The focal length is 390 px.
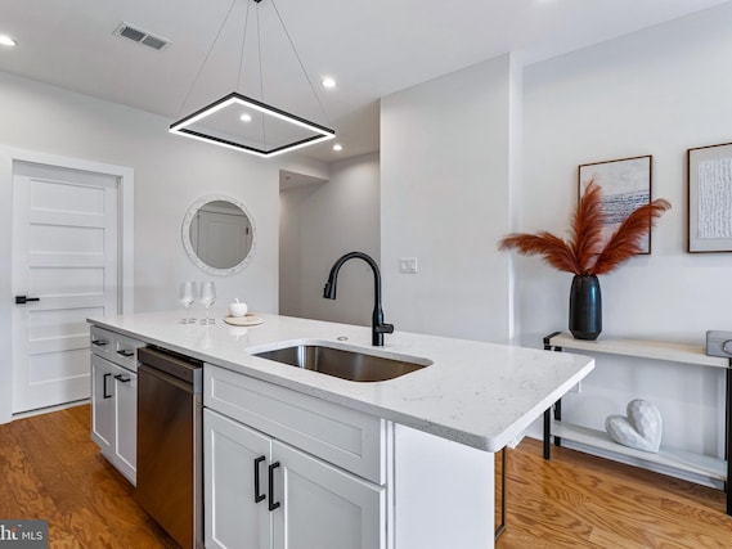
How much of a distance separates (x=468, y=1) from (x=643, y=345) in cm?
221

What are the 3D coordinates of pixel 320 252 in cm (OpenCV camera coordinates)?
(-65, -32, 571)

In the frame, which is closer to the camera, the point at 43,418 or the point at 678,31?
the point at 678,31

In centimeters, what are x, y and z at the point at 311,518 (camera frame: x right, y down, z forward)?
(-15, 67, 107)

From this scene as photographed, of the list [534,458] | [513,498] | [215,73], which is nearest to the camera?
[513,498]

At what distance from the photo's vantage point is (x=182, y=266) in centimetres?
404

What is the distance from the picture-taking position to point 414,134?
10.5ft

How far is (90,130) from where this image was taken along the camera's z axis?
3450 mm

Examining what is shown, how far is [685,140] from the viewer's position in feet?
7.48

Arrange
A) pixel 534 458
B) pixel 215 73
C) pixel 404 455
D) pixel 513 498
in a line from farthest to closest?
1. pixel 215 73
2. pixel 534 458
3. pixel 513 498
4. pixel 404 455

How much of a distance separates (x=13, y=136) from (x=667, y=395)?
16.2 feet

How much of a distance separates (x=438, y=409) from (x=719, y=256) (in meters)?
2.28

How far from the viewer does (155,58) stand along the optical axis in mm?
2817

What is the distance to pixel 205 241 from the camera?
4235 mm

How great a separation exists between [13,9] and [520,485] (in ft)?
13.0

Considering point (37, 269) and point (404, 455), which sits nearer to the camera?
point (404, 455)

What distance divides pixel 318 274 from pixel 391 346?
13.9 ft

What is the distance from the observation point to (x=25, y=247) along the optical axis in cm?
317

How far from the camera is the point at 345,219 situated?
17.7 feet

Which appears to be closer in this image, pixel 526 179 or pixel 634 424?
pixel 634 424

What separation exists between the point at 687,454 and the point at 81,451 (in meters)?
3.67

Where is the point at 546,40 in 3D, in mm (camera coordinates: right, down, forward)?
(1180, -1533, 2551)

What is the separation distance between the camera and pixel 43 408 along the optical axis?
3.29 m
